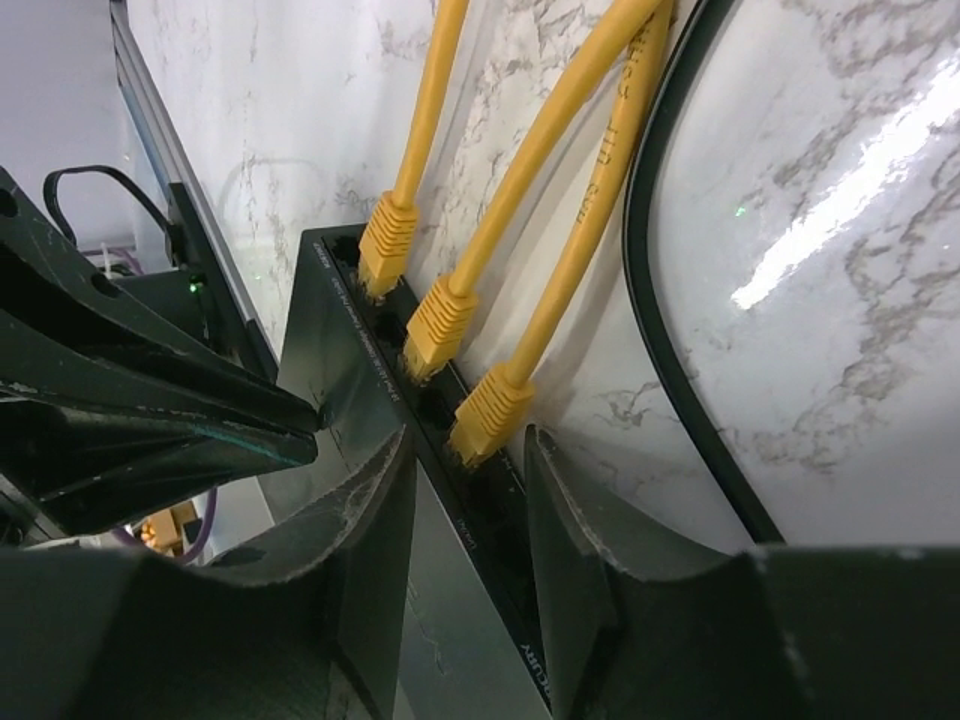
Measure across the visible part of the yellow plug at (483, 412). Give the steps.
Real size ≈ 1.4 cm
Opposite edges: (467, 399), (510, 434)
Size in pixels = √((510 − 467)² + (434 − 399)²) = 55 px
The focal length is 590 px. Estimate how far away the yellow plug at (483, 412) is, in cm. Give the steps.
Depth = focal length × real size ÷ size in pixels = 590 × 1.4 ÷ 55 = 15.0 cm
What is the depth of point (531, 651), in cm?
13.6
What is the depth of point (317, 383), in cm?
21.0
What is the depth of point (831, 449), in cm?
9.2
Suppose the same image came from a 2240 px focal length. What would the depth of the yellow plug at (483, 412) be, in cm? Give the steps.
Depth = focal length × real size ÷ size in pixels = 2240 × 1.4 ÷ 55 = 57.0 cm
